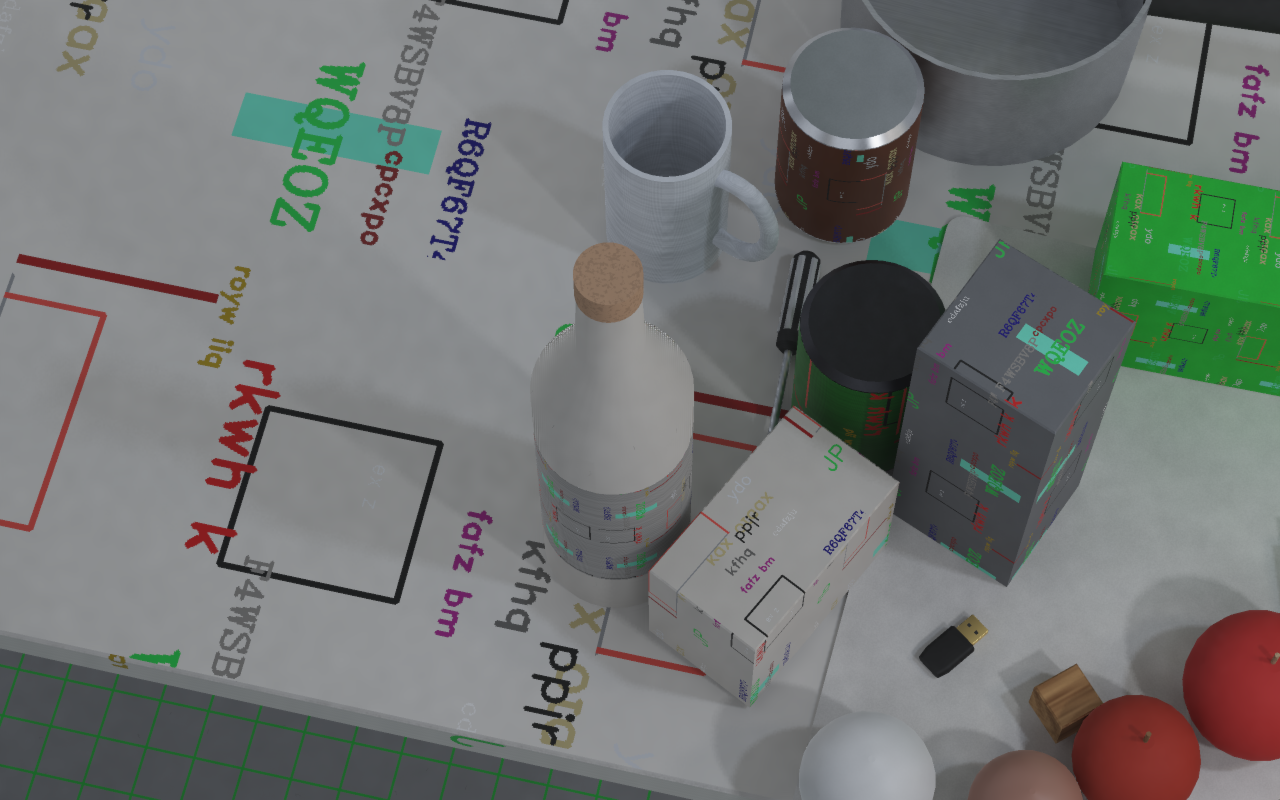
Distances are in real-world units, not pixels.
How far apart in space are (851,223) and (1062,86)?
134 mm

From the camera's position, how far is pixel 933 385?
1.301m

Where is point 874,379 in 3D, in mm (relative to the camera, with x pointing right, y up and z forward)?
(115, 10, 1366)

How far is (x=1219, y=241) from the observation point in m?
1.411

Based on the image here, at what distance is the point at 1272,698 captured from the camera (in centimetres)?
134.2

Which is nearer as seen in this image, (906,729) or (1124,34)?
(906,729)

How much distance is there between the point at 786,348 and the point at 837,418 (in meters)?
0.091

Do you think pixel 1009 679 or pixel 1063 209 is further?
pixel 1063 209

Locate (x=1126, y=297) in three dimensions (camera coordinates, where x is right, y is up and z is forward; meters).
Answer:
(0.249, 0.052, 1.421)

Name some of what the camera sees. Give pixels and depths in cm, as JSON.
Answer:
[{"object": "mug", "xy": [683, 207], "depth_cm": 144.0}, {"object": "box", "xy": [1005, 410], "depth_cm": 127.4}]

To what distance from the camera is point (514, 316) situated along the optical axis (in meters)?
1.508

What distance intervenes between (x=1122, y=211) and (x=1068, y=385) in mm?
179

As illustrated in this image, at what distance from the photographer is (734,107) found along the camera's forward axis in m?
1.562

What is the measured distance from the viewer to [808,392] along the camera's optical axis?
4.621 feet

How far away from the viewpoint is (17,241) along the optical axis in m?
1.529

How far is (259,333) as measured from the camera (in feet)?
4.935

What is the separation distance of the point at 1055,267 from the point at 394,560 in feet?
1.291

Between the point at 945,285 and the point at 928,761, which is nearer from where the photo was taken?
the point at 928,761
